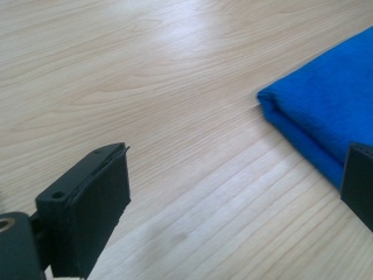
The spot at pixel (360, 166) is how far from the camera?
approx. 8.2 centimetres

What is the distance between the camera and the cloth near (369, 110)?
approx. 16.4 centimetres

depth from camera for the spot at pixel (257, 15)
approx. 25.3 centimetres

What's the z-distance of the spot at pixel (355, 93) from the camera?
approx. 17.0 centimetres

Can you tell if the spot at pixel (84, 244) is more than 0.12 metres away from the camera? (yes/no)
no

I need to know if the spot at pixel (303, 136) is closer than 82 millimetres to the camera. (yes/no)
no

